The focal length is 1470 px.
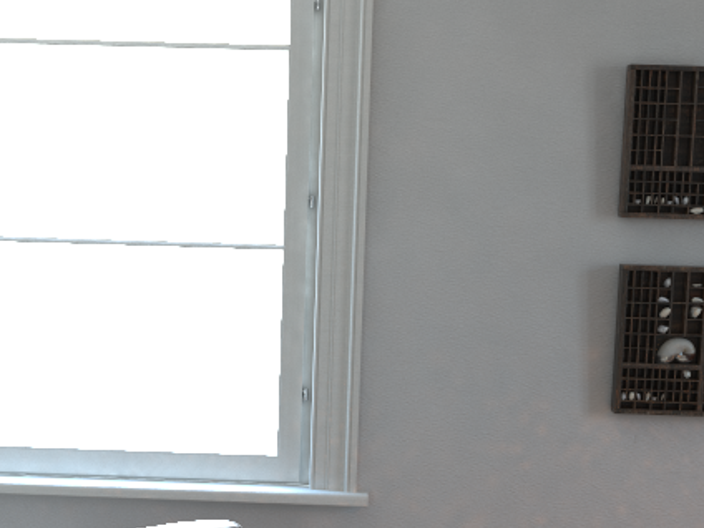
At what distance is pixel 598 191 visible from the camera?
4.15m

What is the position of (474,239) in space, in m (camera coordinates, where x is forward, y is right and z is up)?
(4.15, 0.34, 0.06)

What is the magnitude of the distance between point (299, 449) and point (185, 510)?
372 mm

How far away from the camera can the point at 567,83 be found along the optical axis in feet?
13.6

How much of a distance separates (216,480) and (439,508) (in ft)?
2.12

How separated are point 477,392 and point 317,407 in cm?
45

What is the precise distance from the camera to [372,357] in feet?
13.6

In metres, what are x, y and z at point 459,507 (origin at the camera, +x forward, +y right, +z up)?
(4.17, 0.30, -0.69)

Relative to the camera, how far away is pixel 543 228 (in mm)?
4156

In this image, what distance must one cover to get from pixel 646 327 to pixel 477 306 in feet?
1.54

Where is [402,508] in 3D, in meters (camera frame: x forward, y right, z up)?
(4.17, 0.14, -0.70)

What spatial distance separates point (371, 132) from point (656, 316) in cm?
94

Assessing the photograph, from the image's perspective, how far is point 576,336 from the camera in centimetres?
416

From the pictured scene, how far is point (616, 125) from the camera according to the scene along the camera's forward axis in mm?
4153

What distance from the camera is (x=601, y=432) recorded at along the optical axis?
13.7 ft

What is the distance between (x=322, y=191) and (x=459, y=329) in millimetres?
544

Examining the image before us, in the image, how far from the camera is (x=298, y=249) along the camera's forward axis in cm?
419

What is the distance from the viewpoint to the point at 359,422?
4160mm
